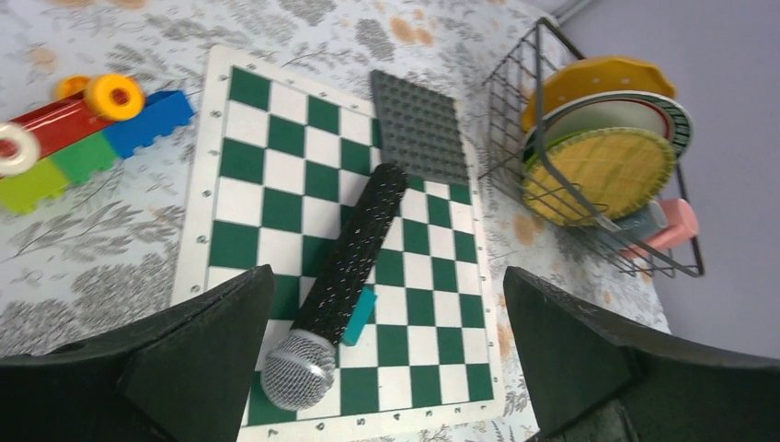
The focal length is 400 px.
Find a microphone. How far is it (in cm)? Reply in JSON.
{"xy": [296, 377], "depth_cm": 25.9}
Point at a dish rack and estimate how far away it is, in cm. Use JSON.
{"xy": [515, 80], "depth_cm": 66.7}
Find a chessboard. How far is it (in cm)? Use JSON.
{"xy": [288, 147], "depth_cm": 36.3}
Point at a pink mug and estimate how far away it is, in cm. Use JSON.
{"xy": [681, 230], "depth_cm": 57.7}
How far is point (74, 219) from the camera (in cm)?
25.3
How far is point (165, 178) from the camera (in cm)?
29.3
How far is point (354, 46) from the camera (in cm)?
45.9
